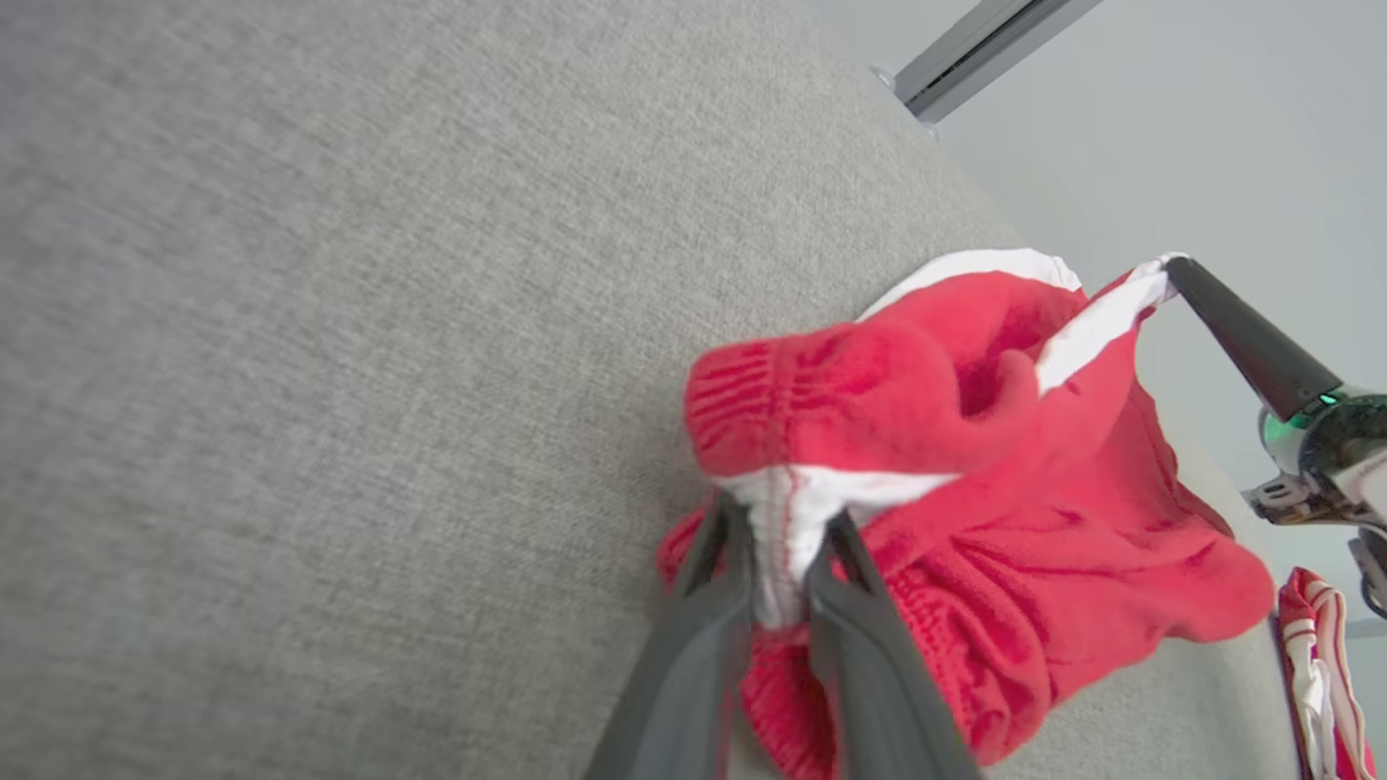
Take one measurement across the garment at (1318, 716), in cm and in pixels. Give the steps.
Actual span ≈ 4.4 cm
Edge pixels: (1294, 720), (1361, 710)
Apparent span = √((1361 − 1294)² + (720 − 710)²) = 68 px
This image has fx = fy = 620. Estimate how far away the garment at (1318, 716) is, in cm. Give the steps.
Depth = focal length × actual span ÷ apparent span = 620 × 4.4 ÷ 68 = 40.1 cm
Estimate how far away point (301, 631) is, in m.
0.08
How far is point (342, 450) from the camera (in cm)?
9.1
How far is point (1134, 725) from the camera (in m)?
0.24
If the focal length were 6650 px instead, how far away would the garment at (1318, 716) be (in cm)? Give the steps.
Depth = focal length × actual span ÷ apparent span = 6650 × 4.4 ÷ 68 = 430.3 cm
